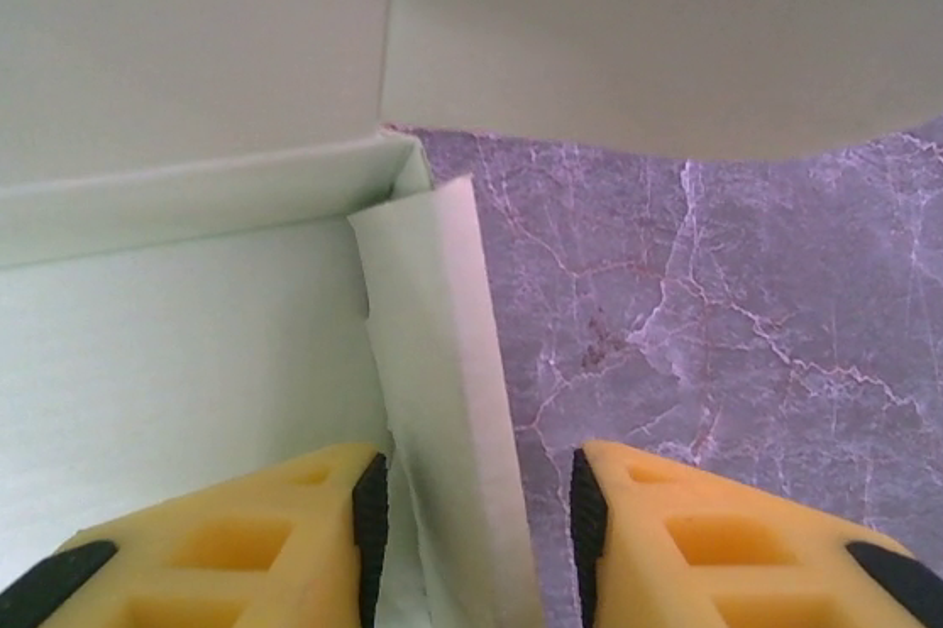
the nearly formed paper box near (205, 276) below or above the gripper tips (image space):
above
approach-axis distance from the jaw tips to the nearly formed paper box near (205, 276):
2 cm
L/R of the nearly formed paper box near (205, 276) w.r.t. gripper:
left
